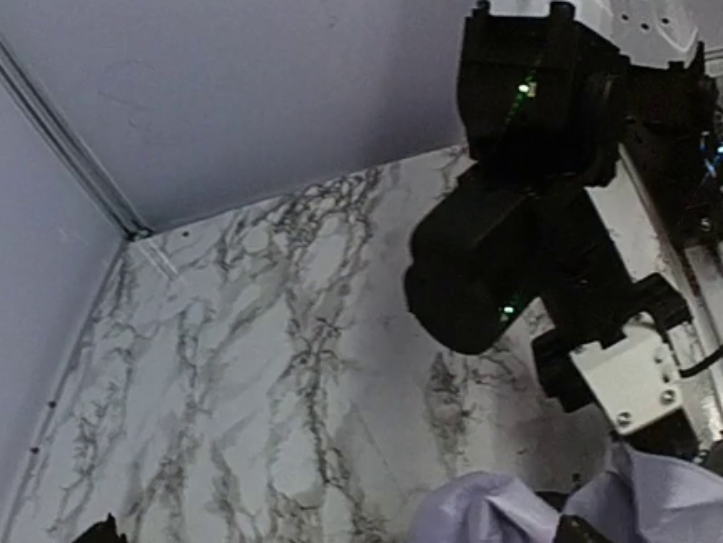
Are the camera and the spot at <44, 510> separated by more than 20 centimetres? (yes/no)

yes

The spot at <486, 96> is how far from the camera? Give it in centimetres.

I'd estimate 27.6 centimetres.

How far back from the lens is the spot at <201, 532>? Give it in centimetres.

It's about 43.8 centimetres away.

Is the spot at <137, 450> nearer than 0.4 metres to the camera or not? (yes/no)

no

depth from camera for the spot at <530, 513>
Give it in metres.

About 0.212 metres.

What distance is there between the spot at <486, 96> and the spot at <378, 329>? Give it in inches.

The distance is about 11.5 inches.

